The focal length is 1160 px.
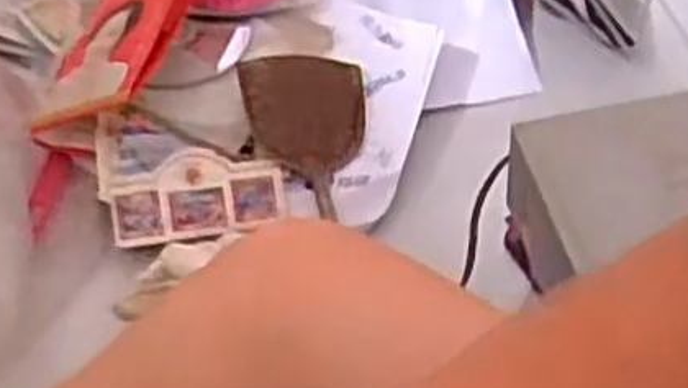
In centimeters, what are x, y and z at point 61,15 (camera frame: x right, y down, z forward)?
(-23.9, -15.2, 100.4)

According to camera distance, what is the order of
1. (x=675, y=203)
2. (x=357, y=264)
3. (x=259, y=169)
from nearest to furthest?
(x=357, y=264), (x=675, y=203), (x=259, y=169)

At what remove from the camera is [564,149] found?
718mm

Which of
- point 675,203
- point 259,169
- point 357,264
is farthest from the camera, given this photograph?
point 259,169

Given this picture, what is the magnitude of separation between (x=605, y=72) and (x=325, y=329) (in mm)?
506

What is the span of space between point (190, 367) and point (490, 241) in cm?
35.6

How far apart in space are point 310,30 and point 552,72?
0.21m

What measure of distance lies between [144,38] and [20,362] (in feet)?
0.82

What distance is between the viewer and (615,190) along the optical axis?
70.5cm

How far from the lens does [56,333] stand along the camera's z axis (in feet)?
2.52

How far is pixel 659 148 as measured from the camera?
0.71 metres

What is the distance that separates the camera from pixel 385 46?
91.2cm

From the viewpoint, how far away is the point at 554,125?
73.3 centimetres

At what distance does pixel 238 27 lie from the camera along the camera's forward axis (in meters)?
0.91

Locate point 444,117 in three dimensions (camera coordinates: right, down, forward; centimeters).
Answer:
(8.1, -6.2, 92.4)

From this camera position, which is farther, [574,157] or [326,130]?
[326,130]

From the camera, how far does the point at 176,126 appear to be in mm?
853

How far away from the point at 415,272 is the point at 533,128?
0.21m

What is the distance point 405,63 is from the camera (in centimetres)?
91.5

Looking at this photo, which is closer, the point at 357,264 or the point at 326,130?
the point at 357,264

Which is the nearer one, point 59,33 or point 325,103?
point 325,103

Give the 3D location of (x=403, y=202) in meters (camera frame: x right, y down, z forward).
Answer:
(0.045, 0.006, 0.864)

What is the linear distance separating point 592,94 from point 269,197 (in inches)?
12.05
